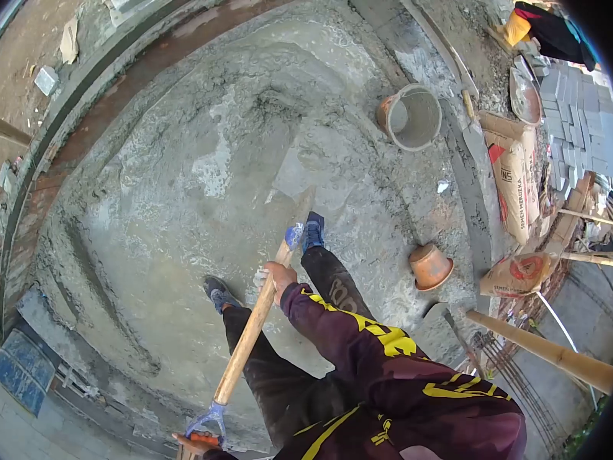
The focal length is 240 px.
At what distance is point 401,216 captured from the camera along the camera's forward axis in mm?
1094

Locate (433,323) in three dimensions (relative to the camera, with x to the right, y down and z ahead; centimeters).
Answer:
(100.7, 71.2, 154.3)

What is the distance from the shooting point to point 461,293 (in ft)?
4.573

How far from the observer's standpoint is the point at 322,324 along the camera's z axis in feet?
1.300

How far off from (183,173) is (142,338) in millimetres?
1036

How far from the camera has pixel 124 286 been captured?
3.030 ft

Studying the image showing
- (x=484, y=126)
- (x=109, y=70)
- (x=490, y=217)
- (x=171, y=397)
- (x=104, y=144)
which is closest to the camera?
(x=109, y=70)

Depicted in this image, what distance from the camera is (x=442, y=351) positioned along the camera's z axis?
68.59 inches

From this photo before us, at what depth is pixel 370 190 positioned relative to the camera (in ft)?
3.302

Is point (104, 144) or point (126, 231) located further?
point (126, 231)

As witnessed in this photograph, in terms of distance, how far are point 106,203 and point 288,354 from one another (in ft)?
4.539

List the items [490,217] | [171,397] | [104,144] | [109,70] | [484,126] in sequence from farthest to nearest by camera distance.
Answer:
1. [171,397]
2. [490,217]
3. [484,126]
4. [104,144]
5. [109,70]

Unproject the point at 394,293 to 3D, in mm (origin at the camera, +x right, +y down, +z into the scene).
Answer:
(526, 369, 1287)

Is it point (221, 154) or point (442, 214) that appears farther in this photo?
point (442, 214)

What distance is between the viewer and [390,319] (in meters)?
1.360

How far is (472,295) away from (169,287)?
192.4cm

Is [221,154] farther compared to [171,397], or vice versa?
[171,397]

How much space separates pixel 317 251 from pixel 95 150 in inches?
39.27

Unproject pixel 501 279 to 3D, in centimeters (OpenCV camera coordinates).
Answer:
(112.2, 26.7, 97.7)

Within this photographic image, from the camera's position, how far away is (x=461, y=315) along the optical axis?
1547 millimetres

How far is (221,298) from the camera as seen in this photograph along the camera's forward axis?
95.7 centimetres

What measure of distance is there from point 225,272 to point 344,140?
77.7 centimetres

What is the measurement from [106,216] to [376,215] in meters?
1.279
